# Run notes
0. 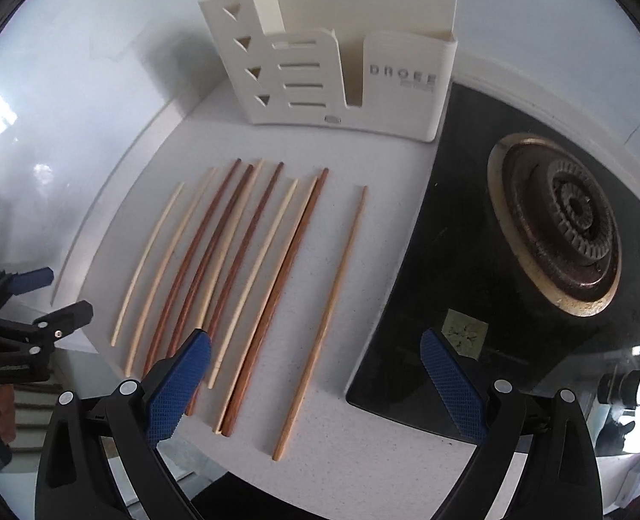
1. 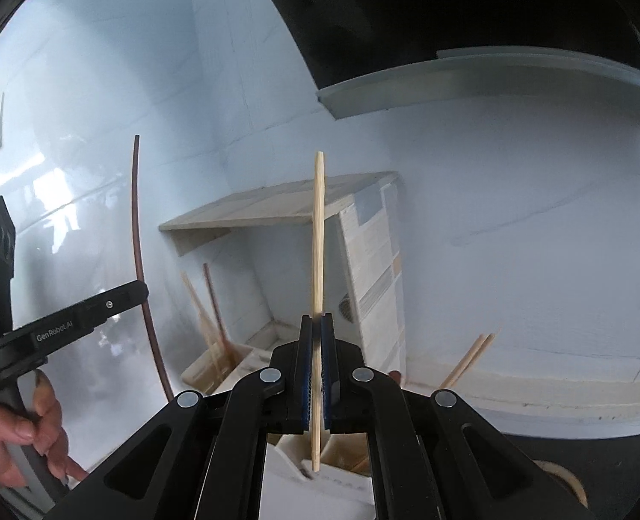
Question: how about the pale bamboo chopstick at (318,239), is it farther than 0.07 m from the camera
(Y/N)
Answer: Y

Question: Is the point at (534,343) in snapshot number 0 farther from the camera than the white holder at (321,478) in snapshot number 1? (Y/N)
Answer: N

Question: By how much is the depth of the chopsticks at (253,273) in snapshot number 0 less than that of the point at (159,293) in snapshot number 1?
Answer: 0.125 m

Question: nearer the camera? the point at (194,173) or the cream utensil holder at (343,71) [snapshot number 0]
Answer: The cream utensil holder at (343,71)

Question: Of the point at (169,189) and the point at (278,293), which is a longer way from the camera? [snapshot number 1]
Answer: The point at (278,293)

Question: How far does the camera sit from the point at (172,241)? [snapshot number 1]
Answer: About 0.353 m

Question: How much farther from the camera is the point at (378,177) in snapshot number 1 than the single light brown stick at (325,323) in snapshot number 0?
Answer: 0.049 m

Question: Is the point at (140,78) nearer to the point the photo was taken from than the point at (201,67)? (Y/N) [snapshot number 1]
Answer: Y

